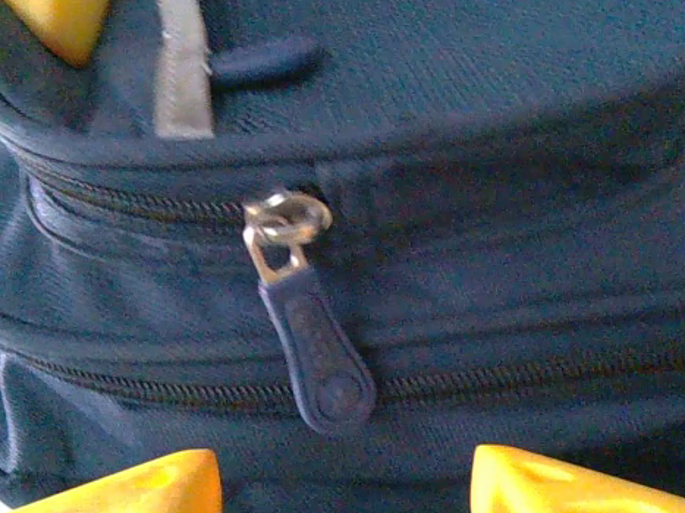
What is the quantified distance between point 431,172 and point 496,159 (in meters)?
0.012

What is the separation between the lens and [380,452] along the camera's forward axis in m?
0.113

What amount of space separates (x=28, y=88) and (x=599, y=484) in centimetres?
11.7

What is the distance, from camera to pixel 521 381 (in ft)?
0.359

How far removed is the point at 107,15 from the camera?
0.142 meters

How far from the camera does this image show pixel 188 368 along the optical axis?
10.8cm

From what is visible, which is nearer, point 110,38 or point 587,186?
point 587,186

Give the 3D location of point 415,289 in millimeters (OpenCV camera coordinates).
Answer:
(14, 6, 109)

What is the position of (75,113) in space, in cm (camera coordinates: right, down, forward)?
(-5.1, -2.7, 10.8)

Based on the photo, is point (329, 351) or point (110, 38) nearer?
point (329, 351)

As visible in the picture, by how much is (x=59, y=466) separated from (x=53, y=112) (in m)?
0.076

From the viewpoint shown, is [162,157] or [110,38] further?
[110,38]

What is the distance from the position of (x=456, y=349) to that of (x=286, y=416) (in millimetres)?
36

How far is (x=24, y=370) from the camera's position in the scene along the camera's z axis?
12.0cm

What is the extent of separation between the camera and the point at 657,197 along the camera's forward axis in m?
0.113

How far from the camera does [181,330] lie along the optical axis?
10.8 centimetres

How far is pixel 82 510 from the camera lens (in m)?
0.071

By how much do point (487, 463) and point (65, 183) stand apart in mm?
88

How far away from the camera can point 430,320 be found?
10.7 centimetres

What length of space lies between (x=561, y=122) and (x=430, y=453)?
0.067 metres

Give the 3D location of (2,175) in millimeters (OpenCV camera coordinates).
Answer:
(-76, -18, 126)
